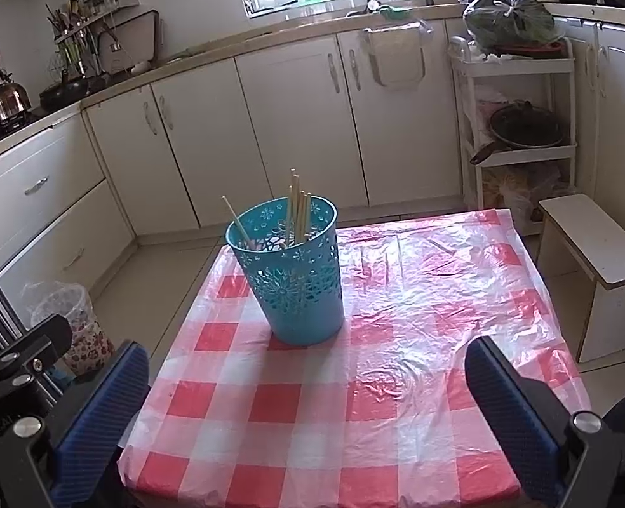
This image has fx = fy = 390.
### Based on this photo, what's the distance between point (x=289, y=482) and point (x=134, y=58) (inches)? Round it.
Roughly 78 in in a straight line.

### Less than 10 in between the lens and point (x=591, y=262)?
No

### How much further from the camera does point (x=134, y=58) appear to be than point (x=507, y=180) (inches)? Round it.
The gap is 21 in.

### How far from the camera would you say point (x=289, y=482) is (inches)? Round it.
13 in, roughly.

